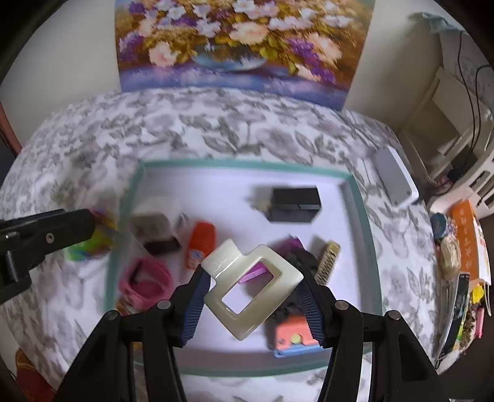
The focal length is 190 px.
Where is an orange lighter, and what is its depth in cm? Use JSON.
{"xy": [201, 244], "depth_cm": 18.0}
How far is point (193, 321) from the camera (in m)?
0.078
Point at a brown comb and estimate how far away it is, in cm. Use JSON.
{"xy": [329, 263], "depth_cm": 18.3}
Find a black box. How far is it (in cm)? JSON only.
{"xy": [295, 204], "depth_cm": 19.0}
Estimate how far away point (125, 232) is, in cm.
19.7
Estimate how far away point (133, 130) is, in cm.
27.4
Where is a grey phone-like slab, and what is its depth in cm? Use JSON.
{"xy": [395, 178], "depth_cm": 24.9}
